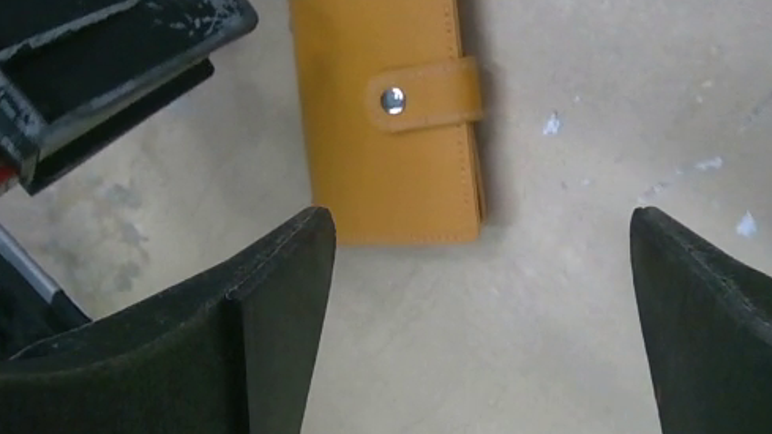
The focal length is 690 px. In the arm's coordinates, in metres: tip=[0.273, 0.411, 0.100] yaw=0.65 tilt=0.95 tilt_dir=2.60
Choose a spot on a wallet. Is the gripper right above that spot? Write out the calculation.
Wallet: at (389, 78)
Going straight down, the gripper lands at: (609, 188)
Error right in the picture ≈ -0.073 m
Error up in the picture ≈ 0.038 m
Picture right, in the arm's axes = (cos(yaw), sin(yaw)) = (cos(0.65), sin(0.65)) = (0.796, 0.605)
Picture up, in the arm's axes = (-sin(yaw), cos(yaw)) = (-0.605, 0.796)
Move = error right * picture right + error up * picture up = -0.073 * (0.796, 0.605) + 0.038 * (-0.605, 0.796) = (-0.081, -0.014) m
New position = tip + move = (0.273, 0.411) + (-0.081, -0.014) = (0.192, 0.397) m
Length of the move = sqrt((-0.081)^2 + (-0.014)^2) = 0.082 m
Lined up (within 0.02 m)? 0.082 >= 0.02, so no
